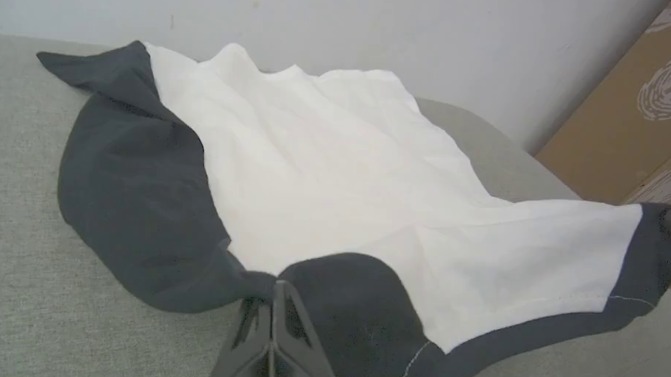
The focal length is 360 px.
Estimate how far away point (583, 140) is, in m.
0.982
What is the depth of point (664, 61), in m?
0.810
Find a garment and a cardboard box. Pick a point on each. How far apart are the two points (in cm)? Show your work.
Garment: at (251, 177), depth ≈ 28.2 cm
Cardboard box: at (657, 111), depth ≈ 83.2 cm
Gap in the image plane ≈ 97.0 cm
Depth gap = 83.2 - 28.2 = 55.0 cm
Distance = √(gap in the image plane² + depth gap²) = √(97.0² + 55.0²) = 111.5 cm
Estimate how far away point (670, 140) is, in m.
0.836
